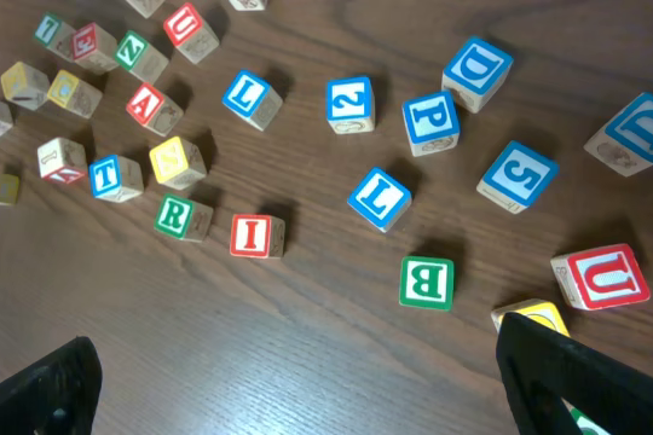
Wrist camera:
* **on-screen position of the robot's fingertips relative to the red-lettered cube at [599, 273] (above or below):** Below
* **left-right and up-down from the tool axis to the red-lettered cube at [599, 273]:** Right 16.8cm, down 4.4cm
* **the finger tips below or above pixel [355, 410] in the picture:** Above
